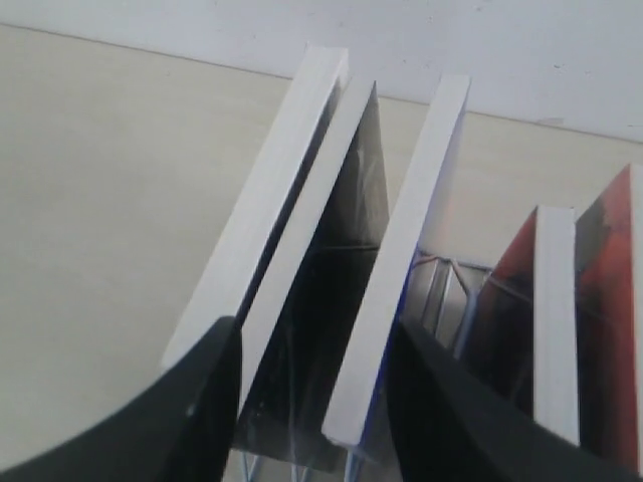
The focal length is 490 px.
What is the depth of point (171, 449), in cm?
6.5
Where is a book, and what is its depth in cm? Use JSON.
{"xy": [237, 263], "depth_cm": 16.6}
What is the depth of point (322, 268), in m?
0.189
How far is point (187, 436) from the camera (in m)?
0.070
